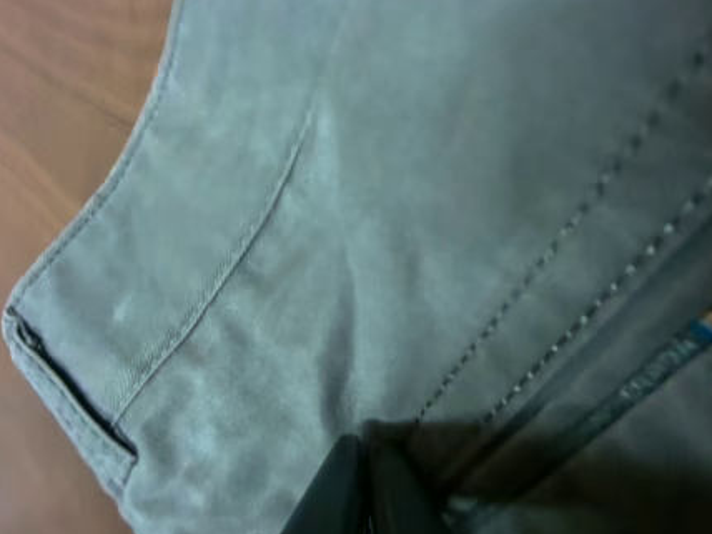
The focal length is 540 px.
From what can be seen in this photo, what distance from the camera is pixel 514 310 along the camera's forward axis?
8.4cm

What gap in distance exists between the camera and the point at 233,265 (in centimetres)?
12.5

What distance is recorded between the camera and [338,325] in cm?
10.9

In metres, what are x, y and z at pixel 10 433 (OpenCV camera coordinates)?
(-0.196, 0.095, 0.308)

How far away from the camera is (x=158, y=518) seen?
0.151m

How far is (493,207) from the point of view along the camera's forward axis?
0.084 m

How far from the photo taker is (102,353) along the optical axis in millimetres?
155

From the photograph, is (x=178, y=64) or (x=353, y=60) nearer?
(x=353, y=60)

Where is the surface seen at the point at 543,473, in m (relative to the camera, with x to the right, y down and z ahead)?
(0.030, 0.032, 0.084)

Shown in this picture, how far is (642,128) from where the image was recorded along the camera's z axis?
70mm

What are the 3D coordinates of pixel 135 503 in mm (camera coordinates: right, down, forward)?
(-63, 67, 154)

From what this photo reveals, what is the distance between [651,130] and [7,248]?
0.291 m

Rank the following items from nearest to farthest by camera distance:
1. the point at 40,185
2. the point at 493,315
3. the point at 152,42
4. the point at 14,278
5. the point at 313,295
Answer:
the point at 493,315
the point at 313,295
the point at 152,42
the point at 40,185
the point at 14,278

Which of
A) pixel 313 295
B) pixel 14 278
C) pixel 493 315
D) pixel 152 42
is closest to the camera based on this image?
pixel 493 315

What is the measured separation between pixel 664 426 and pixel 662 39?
5.1 cm

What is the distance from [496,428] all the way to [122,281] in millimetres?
109

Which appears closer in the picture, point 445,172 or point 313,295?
point 445,172

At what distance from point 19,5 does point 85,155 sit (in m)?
0.081

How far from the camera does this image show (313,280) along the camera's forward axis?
0.112 m

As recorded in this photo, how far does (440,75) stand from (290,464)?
8.7 cm

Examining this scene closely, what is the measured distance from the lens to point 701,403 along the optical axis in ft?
0.226

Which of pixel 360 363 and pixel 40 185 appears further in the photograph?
pixel 40 185

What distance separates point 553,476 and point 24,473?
315mm
